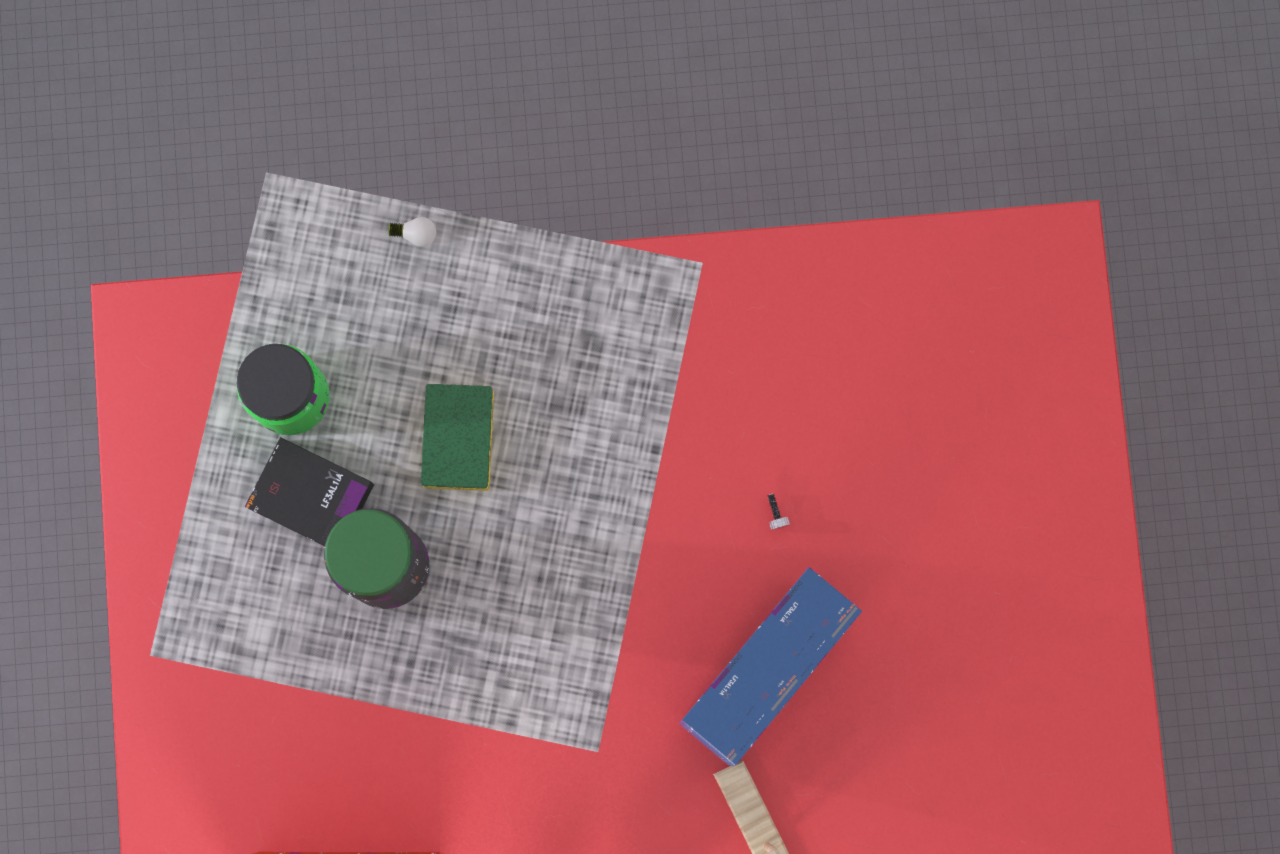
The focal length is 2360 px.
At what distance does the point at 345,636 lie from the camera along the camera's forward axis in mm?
2207

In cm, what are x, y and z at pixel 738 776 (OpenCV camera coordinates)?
(9.1, 32.2, 217.5)

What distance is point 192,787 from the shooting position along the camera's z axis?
2.19 m

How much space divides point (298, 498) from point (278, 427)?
7.2 cm

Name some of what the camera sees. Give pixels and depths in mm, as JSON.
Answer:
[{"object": "box", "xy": [306, 491], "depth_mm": 2198}, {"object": "jar", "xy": [376, 558], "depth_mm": 2065}]

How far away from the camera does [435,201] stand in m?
3.08

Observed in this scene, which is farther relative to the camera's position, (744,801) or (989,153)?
(989,153)

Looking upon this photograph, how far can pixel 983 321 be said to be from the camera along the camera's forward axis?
224.4cm

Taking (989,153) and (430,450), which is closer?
(430,450)

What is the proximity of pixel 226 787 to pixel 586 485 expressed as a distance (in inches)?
17.18

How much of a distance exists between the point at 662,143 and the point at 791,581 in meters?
1.03

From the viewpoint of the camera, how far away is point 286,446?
2204 mm

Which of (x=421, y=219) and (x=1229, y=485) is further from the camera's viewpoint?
(x=1229, y=485)

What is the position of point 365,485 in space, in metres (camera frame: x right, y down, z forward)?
(-0.256, 0.055, 2.198)

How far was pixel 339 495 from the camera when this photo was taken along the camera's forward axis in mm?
2197

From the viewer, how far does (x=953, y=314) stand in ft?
7.37

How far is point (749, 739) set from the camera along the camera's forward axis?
1994mm

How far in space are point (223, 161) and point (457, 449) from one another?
1032 mm
